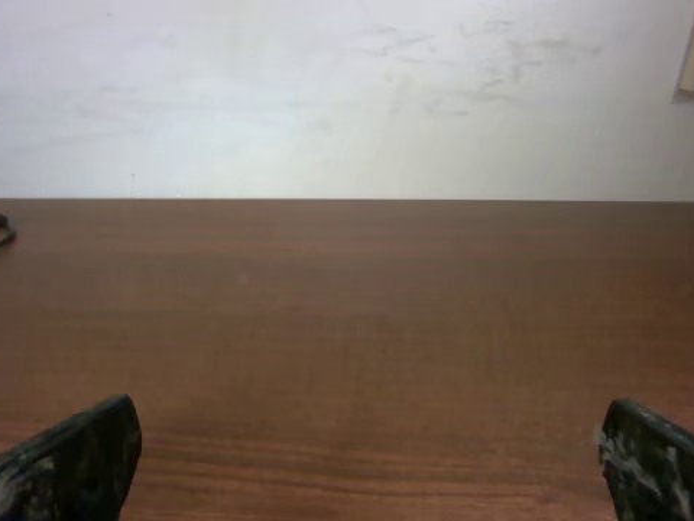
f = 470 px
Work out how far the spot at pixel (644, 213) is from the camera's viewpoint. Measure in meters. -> ~0.571 m
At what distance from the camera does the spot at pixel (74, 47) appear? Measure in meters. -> ~0.573 m
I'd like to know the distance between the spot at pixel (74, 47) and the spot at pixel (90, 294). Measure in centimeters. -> ~32.0 cm
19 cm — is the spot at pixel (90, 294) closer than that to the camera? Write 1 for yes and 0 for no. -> 0
